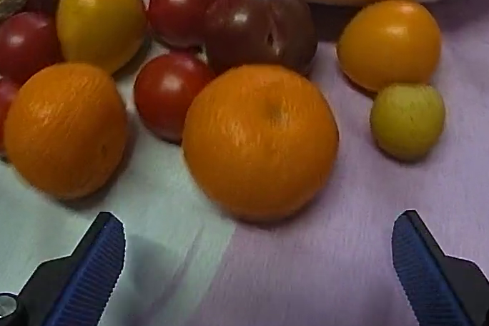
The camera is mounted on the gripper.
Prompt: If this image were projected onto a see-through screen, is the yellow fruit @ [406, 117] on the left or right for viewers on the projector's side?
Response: Right.

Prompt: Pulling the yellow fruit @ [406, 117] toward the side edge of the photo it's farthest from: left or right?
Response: Left.

